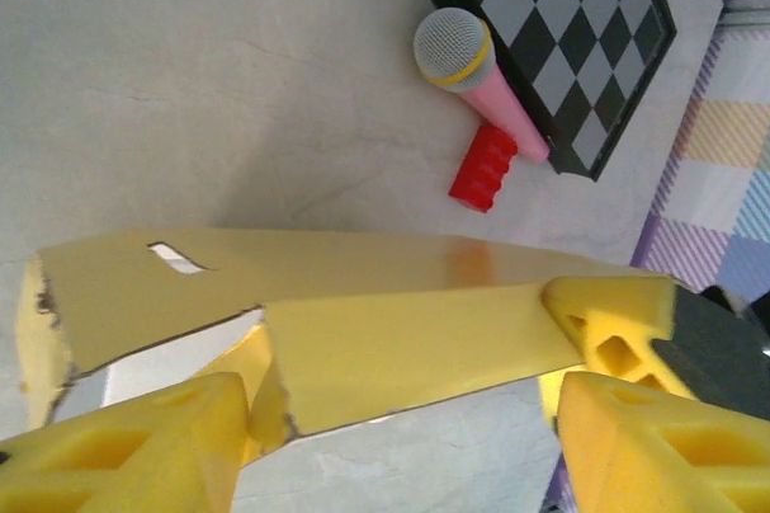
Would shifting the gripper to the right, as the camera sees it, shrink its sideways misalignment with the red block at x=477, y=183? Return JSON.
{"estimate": "yes"}
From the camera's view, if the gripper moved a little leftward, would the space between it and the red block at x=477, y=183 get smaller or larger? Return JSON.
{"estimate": "larger"}
